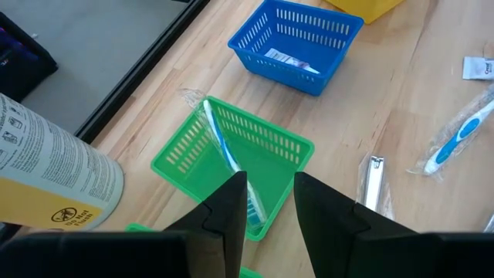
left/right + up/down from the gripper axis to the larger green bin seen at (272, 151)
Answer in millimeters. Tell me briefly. Shift 18 millimeters to the right and 63 millimeters down.
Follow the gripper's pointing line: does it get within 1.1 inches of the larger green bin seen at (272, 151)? no
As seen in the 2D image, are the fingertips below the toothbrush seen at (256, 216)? No.
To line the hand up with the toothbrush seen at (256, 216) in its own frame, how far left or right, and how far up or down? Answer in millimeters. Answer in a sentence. It's 2 millimeters to the left and 114 millimeters down in the gripper's frame.
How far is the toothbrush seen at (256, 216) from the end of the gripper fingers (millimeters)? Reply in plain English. Straight-line range from the fingertips to the toothbrush seen at (256, 216): 173 millimeters.
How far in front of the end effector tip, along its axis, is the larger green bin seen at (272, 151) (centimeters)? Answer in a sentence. Along the gripper's pointing direction, the larger green bin seen at (272, 151) lies ahead of the fingertips by 19.1 centimeters.
